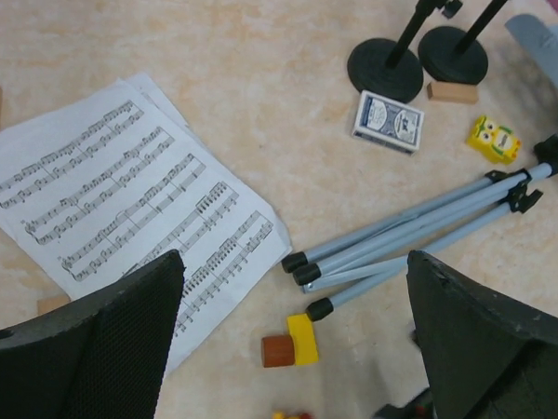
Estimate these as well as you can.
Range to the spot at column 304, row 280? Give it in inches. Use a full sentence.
Along the camera's viewing axis, the spot at column 304, row 280 is 16.2 in out.

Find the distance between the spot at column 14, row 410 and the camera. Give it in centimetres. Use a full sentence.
The spot at column 14, row 410 is at a depth of 6.2 cm.

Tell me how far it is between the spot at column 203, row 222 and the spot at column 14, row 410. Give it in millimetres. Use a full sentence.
A string stretched from the spot at column 203, row 222 to the spot at column 14, row 410 would measure 393 mm.

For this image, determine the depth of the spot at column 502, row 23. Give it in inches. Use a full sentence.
From the lens, the spot at column 502, row 23 is about 26.3 in away.

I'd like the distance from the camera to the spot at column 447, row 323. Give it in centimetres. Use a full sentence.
The range from the camera to the spot at column 447, row 323 is 10.8 cm.

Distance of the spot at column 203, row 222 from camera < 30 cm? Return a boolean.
false

